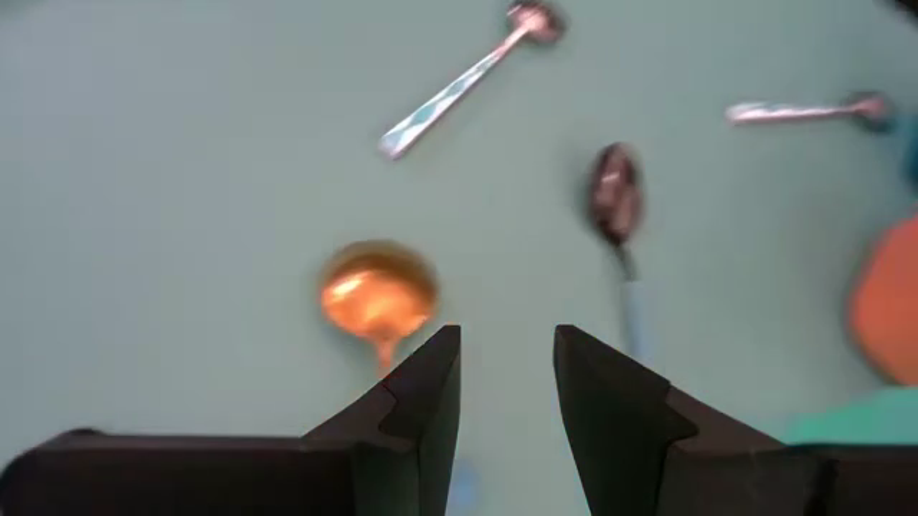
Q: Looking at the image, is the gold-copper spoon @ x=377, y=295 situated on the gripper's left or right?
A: left
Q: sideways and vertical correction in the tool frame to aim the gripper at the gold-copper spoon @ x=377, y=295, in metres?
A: left: 0.049 m / down: 0.030 m
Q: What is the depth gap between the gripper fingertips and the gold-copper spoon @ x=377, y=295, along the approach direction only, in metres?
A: 0.095 m
